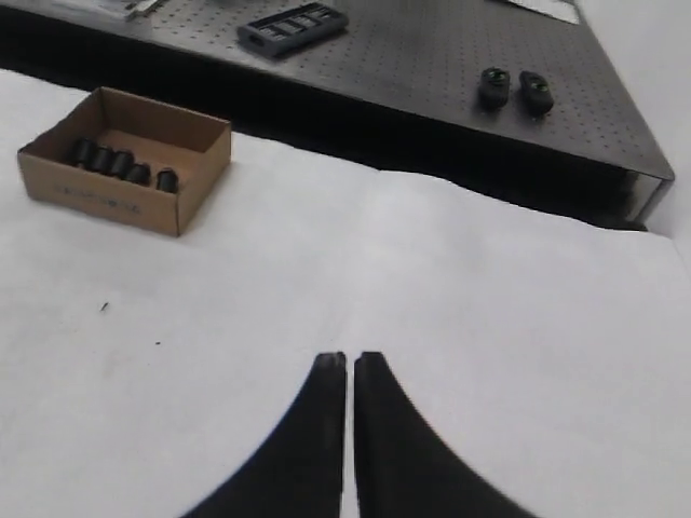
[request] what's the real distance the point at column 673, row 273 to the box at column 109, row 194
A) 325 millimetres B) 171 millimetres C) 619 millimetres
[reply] C
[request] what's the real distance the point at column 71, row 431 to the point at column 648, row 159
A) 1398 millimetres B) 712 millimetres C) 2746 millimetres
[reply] B
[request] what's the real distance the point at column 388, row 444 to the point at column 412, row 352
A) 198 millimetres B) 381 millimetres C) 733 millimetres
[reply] B
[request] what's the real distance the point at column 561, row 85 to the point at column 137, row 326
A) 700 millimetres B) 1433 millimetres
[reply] A
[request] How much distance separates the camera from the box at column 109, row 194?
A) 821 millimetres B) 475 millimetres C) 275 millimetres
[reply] B
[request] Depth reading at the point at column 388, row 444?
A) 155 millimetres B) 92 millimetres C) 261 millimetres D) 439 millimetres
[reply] B
